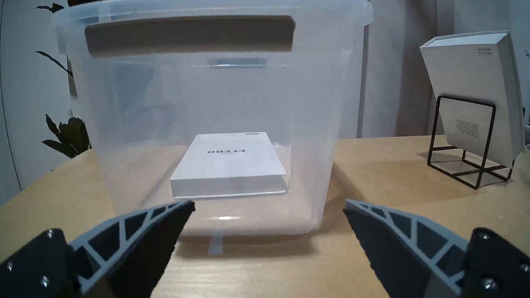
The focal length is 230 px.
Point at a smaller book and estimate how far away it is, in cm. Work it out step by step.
Pixel: (236, 163)
Endpoints: (177, 167), (280, 162)
Size in the image = √((280 − 177)² + (167 − 162)²) = 103 px
Real size ≈ 9.9 cm
Depth = focal length × real size ÷ size in the image = 230 × 9.9 ÷ 103 = 22.1 cm
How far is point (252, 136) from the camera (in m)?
0.208
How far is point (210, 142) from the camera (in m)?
0.208
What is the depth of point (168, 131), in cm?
20.2
